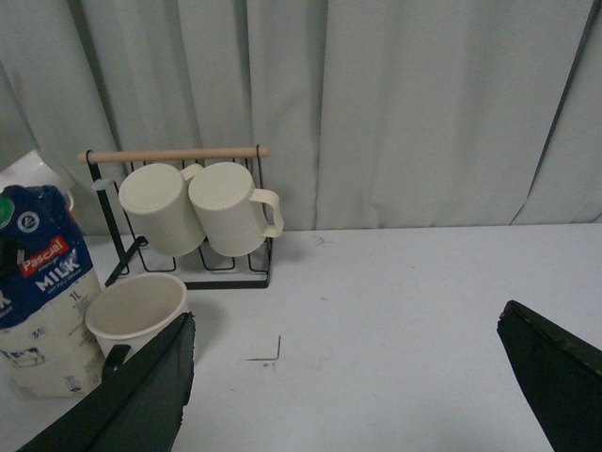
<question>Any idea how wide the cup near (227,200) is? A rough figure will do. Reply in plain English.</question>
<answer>The real-world width of the cup near (227,200) is close to 9cm.</answer>
